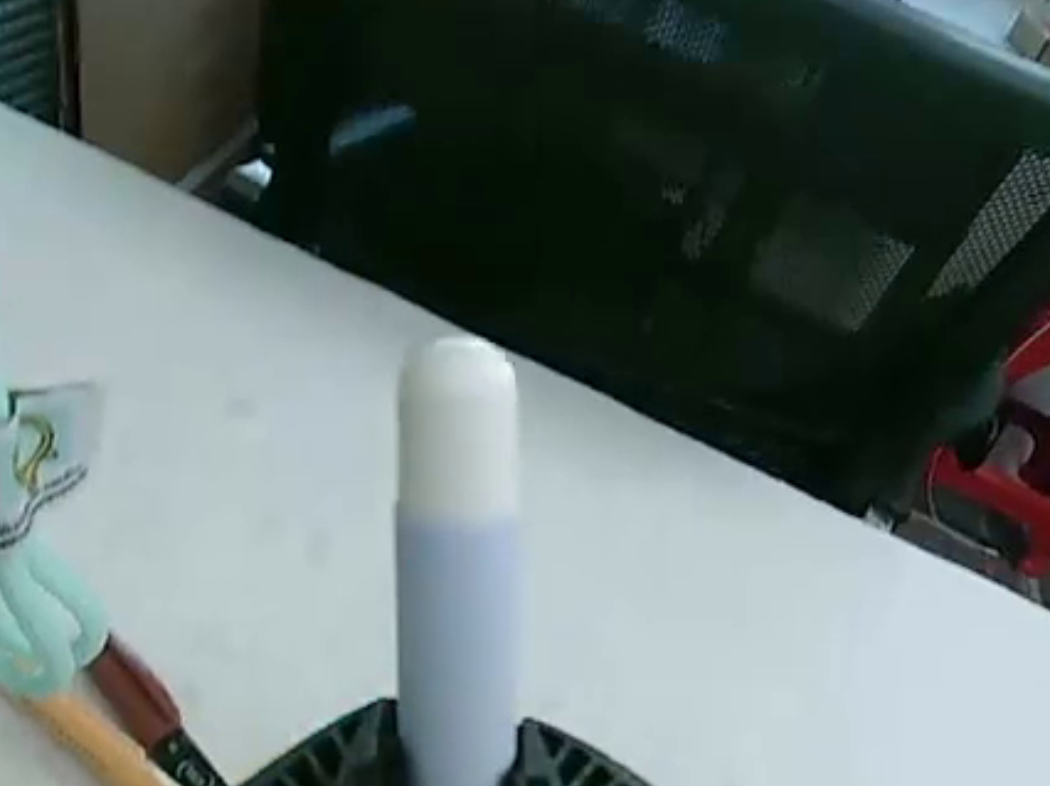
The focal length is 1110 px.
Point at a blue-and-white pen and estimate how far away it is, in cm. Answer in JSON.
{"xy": [459, 385], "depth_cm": 11.9}
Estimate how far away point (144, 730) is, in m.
0.342
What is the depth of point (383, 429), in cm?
48.7
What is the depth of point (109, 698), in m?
0.350
